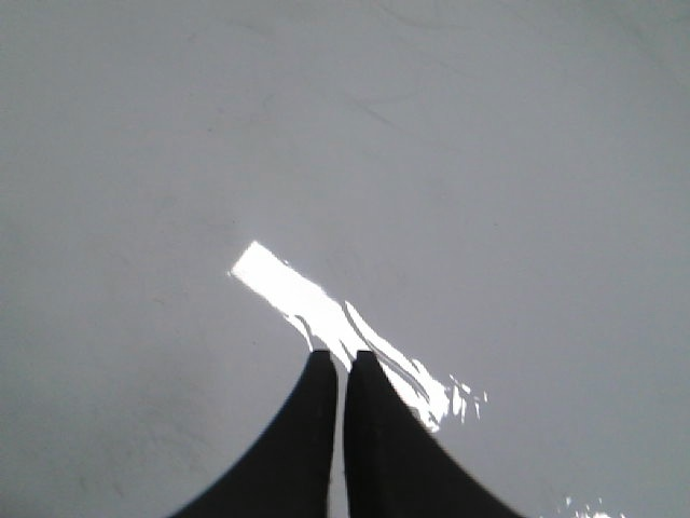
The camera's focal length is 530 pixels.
* **distance camera to point [623, 316] (centimeters):** 32
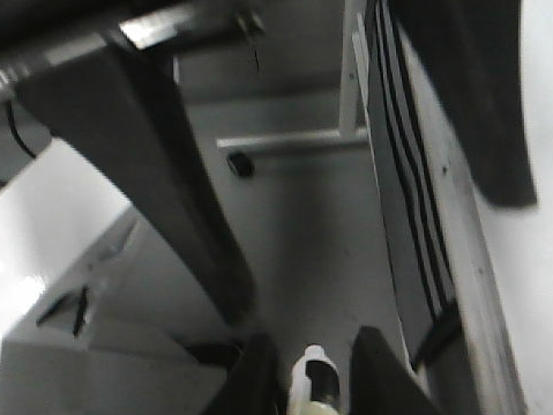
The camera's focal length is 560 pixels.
* **distance camera to point [34, 376] (centimeters):** 50
